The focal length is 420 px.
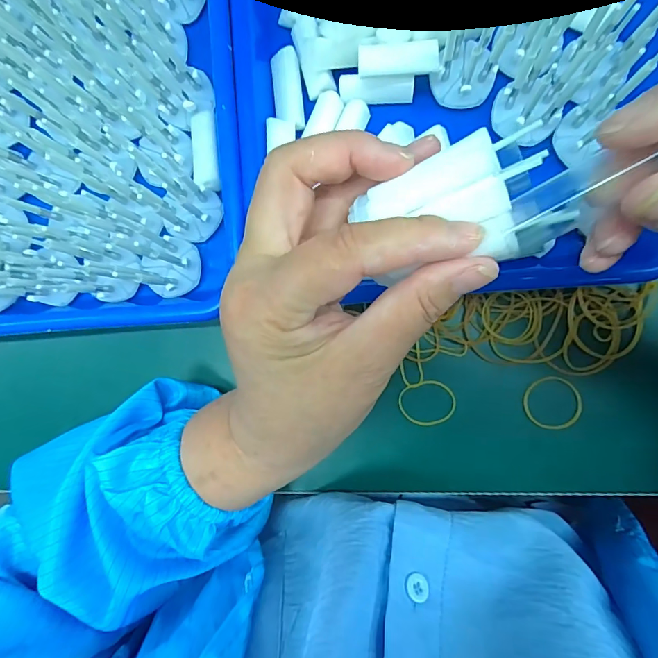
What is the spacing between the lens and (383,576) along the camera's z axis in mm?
200

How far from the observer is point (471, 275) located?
0.143 meters

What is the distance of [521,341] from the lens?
26.1 cm

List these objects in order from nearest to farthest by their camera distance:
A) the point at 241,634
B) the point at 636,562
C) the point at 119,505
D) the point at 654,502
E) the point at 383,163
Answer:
the point at 383,163
the point at 241,634
the point at 119,505
the point at 636,562
the point at 654,502

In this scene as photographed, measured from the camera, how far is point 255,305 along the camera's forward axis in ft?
0.459

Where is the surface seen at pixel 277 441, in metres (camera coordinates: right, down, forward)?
(-0.020, 0.045, 0.167)

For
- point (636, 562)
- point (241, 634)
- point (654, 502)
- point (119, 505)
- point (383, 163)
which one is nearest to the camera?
point (383, 163)

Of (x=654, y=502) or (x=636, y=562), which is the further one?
(x=654, y=502)

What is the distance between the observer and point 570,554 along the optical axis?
0.753ft

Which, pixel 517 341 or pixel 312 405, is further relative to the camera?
pixel 517 341

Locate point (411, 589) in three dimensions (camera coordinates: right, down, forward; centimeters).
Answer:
(3.9, 12.4, 20.2)

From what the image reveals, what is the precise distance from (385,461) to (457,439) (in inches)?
1.93

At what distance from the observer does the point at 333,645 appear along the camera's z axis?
0.161m

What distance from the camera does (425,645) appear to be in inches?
7.45

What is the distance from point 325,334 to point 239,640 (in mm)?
136

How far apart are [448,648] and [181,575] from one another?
13.2 centimetres

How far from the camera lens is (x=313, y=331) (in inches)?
5.78

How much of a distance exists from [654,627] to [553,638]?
0.197 ft

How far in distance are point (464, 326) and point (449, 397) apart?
0.149ft

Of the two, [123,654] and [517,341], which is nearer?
[123,654]

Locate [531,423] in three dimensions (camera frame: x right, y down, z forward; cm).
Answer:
(12.5, 5.9, 26.1)

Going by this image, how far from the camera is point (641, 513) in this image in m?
0.523
